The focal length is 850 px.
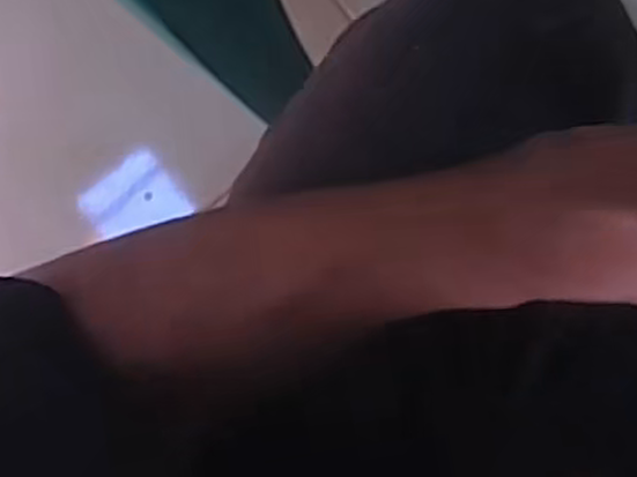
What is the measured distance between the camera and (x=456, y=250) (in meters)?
0.25

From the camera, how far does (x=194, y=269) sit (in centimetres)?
29.4

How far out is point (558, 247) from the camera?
0.23m

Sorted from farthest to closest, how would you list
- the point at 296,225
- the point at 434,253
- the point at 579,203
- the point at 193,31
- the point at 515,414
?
the point at 515,414 → the point at 193,31 → the point at 296,225 → the point at 434,253 → the point at 579,203

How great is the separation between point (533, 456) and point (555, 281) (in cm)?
31.3

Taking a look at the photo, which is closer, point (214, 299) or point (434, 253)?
point (434, 253)

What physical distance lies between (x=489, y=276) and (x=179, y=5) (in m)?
0.23

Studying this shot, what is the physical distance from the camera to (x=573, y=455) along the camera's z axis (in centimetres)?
51.7

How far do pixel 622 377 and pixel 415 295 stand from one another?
32.8 cm

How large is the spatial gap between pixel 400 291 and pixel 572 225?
0.06 meters

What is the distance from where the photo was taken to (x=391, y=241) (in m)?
0.25

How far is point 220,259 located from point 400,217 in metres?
0.07

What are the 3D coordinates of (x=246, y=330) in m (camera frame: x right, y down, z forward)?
(-0.022, 0.030, 0.286)

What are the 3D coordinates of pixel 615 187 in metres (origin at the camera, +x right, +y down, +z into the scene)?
(0.080, -0.014, 0.221)

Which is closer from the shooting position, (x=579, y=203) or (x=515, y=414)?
(x=579, y=203)

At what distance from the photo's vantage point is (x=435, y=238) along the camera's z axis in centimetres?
24.9

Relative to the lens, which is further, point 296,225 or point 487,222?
point 296,225

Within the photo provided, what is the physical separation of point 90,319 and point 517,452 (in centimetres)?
30.4

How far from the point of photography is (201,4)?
16.36 inches

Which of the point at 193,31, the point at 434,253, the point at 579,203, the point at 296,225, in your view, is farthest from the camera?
the point at 193,31

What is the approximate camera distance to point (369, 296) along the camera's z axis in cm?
26.0

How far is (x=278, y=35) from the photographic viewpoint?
458 mm

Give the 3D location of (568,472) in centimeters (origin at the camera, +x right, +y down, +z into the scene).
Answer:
(15.6, 14.8, 51.5)
